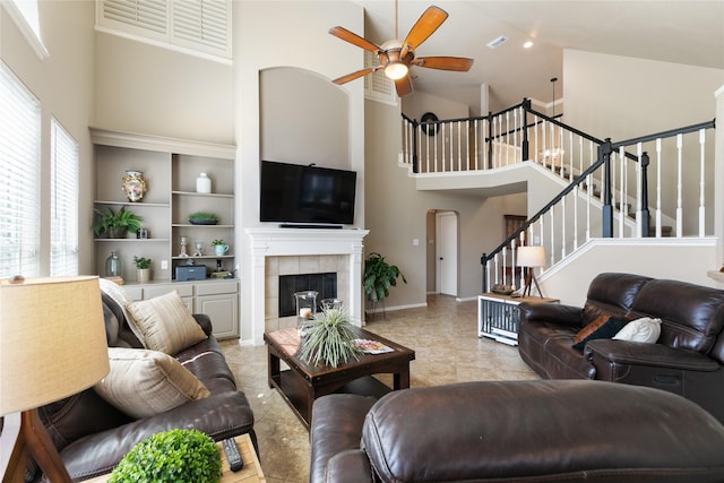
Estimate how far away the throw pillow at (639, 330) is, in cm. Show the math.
Opposite edges: (615, 334), (659, 338)
Physical size ≈ 29.5 cm
Size in pixels = √((659 − 615)² + (338 − 334)²) = 44 px
Focal length ≈ 330 px
Depth = focal length × physical size ÷ size in pixels = 330 × 29.5 ÷ 44 = 221.2 cm
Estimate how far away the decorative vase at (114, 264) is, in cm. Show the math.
Opposite edges: (113, 251), (113, 277)
Physical size ≈ 29.7 cm
Size in pixels = 277 − 251 = 26 px
Depth = focal length × physical size ÷ size in pixels = 330 × 29.7 ÷ 26 = 377.0 cm
